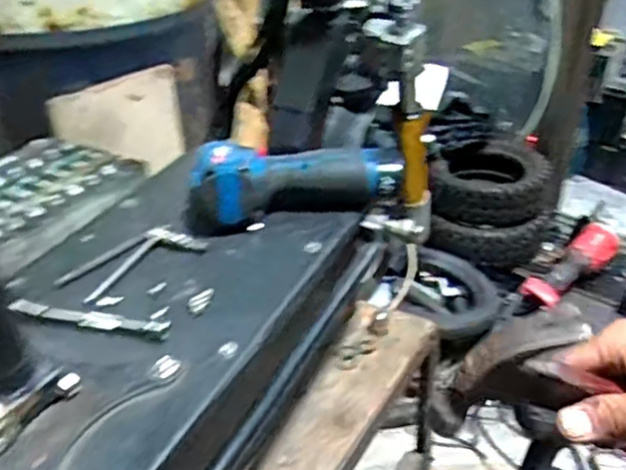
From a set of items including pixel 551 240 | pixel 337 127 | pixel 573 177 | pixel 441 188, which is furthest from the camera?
pixel 573 177

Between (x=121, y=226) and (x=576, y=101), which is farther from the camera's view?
(x=576, y=101)

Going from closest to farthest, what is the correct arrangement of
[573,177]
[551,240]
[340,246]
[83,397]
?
1. [83,397]
2. [340,246]
3. [551,240]
4. [573,177]

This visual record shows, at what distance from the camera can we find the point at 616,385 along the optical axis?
41.9 centimetres

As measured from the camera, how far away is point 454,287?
4.260 ft

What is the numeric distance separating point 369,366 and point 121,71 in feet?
2.518

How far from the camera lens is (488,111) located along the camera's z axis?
58.10 inches

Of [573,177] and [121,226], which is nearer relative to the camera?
[121,226]

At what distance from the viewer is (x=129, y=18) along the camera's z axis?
3.765 ft

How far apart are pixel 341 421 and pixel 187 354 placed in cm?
21.1

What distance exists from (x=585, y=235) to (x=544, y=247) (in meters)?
0.089

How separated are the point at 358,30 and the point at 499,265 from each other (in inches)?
30.80

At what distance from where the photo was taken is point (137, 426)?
0.413 m

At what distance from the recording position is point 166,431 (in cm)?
40.8

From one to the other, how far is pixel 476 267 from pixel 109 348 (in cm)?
99.3

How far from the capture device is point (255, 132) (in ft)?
2.857

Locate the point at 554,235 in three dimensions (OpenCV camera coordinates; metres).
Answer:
(0.523, 0.000, 1.457)

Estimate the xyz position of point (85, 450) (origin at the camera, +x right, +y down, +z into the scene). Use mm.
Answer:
(-133, 126, 398)

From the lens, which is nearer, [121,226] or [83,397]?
[83,397]

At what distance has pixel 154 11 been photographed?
117.3 cm

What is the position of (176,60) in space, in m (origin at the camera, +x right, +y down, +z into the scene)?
(-0.256, -0.329, 1.290)

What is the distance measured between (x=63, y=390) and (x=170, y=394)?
2.57 inches

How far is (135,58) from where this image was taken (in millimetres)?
1215
